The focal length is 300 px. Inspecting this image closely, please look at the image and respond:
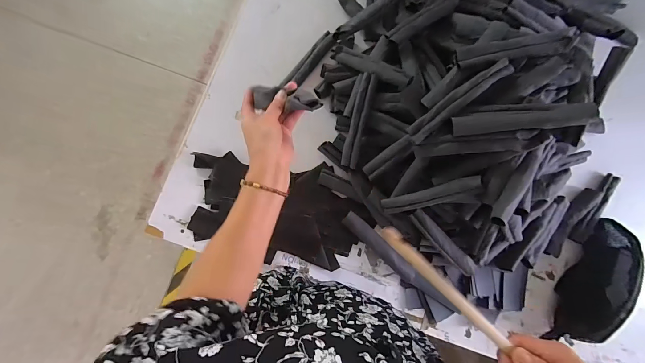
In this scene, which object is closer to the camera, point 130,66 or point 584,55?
point 584,55

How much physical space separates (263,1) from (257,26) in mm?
57

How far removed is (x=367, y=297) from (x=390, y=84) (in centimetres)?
39.2

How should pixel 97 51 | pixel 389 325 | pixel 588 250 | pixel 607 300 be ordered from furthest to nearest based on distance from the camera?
pixel 97 51 → pixel 588 250 → pixel 607 300 → pixel 389 325

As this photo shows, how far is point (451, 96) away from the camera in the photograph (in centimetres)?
48.9

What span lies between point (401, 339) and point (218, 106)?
571 mm

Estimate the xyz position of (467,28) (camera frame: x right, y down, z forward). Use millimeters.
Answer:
(260, -273, 532)

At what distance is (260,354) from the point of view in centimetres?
24.9

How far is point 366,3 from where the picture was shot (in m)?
0.691

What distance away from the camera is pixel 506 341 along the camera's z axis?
1.093 ft

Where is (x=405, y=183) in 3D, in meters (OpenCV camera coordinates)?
(0.164, 0.003, 0.590)

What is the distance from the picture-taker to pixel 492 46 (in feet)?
1.563

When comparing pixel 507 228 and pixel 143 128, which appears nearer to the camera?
pixel 507 228

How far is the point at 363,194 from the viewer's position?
63.3 centimetres

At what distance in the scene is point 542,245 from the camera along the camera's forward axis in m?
0.637

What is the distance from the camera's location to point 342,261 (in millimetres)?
650

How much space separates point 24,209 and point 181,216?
4.261 ft

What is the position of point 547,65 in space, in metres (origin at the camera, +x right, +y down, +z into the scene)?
(0.358, -0.184, 0.474)

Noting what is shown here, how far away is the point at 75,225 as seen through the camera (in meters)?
1.350

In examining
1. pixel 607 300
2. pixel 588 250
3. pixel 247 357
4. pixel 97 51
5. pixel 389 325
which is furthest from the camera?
pixel 97 51

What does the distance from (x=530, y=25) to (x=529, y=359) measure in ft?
1.756

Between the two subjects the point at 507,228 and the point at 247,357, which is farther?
the point at 507,228

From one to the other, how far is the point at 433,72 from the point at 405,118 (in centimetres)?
12.4
